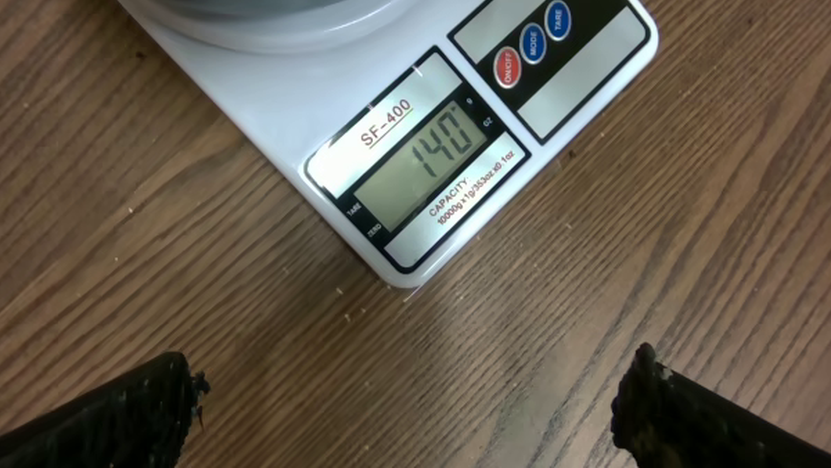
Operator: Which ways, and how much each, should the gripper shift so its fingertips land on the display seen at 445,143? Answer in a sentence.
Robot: I'd say 1.2 centimeters to the right, 2.4 centimeters up and 9.3 centimeters forward.
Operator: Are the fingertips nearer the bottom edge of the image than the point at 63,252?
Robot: Yes.
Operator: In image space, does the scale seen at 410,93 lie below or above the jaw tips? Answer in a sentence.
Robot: The scale seen at 410,93 appears above the jaw tips in the shot.
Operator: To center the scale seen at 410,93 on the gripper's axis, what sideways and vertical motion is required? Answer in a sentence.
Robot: Adjust 0.1 centimeters to the left and 4.1 centimeters up.
